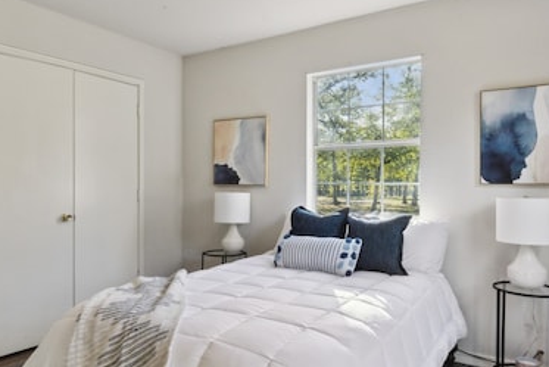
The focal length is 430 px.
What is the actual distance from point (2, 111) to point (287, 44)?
2.21m

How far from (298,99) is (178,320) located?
2.39 meters

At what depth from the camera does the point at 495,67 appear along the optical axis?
280cm

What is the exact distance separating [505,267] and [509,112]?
3.18 feet

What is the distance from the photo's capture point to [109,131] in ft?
12.0

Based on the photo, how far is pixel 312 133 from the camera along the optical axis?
11.9 ft

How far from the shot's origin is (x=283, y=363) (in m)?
1.40

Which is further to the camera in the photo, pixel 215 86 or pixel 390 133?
pixel 215 86

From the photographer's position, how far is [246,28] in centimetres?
358

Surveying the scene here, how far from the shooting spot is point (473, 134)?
287cm

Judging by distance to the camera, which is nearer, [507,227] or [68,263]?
[507,227]

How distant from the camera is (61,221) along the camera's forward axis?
3310mm

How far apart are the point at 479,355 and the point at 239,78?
9.51 ft

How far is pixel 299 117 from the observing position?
11.9 feet

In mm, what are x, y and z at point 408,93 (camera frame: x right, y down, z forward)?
(988, -661, 3212)

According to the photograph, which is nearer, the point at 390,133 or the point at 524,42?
the point at 524,42

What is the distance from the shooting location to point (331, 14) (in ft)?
10.7

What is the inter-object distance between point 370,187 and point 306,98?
91 cm

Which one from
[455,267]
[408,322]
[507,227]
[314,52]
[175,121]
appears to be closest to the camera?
[408,322]

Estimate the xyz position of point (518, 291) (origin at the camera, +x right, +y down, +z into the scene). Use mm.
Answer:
(1482, 653, 2635)

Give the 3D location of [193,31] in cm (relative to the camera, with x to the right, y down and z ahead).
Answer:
(-68, -128, 367)

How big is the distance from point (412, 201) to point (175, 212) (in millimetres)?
2289

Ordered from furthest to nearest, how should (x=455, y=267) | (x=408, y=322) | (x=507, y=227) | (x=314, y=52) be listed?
1. (x=314, y=52)
2. (x=455, y=267)
3. (x=507, y=227)
4. (x=408, y=322)
